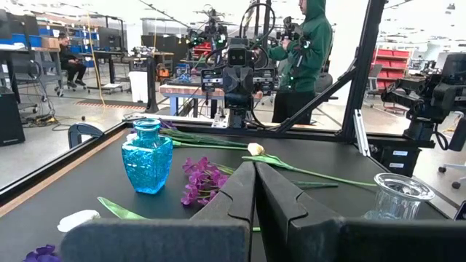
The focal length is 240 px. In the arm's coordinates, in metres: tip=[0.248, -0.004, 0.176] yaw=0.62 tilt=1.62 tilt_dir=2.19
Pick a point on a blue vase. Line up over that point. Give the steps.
Blue vase: at (148, 150)
Spot straight below the gripper: below the image
Offset right in the image ≈ -0.147 m
Offset up in the image ≈ 0.261 m
Image right, in the arm's axes = (cos(yaw), sin(yaw)) = (cos(0.62), sin(0.62)) = (0.814, 0.581)
Image up, in the arm's axes = (-sin(yaw), cos(yaw)) = (-0.581, 0.814)
Move = offset right × image right + offset up × image up = -0.147 × (0.814, 0.581) + 0.261 × (-0.581, 0.814) = (-0.271, 0.127) m
Target = tip + move = (0.248, -0.004) + (-0.271, 0.127) = (-0.023, 0.123) m
Distance to move = √((-0.271)² + 0.127²) = 0.299 m
Lined up to begin with (within 0.02 m)? 0.299 ≥ 0.02, so no
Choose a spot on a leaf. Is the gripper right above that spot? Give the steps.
Leaf: at (120, 212)
Spot straight below the gripper: below the image
Offset right in the image ≈ -0.165 m
Offset up in the image ≈ 0.188 m
Image right, in the arm's axes = (cos(yaw), sin(yaw)) = (cos(0.62), sin(0.62)) = (0.814, 0.581)
Image up, in the arm's axes = (-sin(yaw), cos(yaw)) = (-0.581, 0.814)
Move = offset right × image right + offset up × image up = -0.165 × (0.814, 0.581) + 0.188 × (-0.581, 0.814) = (-0.244, 0.057) m
Target = tip + move = (0.248, -0.004) + (-0.244, 0.057) = (0.004, 0.053) m
Distance to move = √((-0.244)² + 0.057²) = 0.251 m
Lined up (within 0.02 m)? 0.251 ≥ 0.02, so no
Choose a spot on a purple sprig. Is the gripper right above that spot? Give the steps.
Purple sprig: at (207, 179)
Spot straight below the gripper: below the image
Offset right in the image ≈ -0.053 m
Offset up in the image ≈ 0.298 m
Image right, in the arm's axes = (cos(yaw), sin(yaw)) = (cos(0.62), sin(0.62)) = (0.814, 0.581)
Image up, in the arm's axes = (-sin(yaw), cos(yaw)) = (-0.581, 0.814)
Move = offset right × image right + offset up × image up = -0.053 × (0.814, 0.581) + 0.298 × (-0.581, 0.814) = (-0.216, 0.212) m
Target = tip + move = (0.248, -0.004) + (-0.216, 0.212) = (0.032, 0.208) m
Distance to move = √((-0.216)² + 0.212²) = 0.303 m
Lined up (within 0.02 m)? 0.303 ≥ 0.02, so no
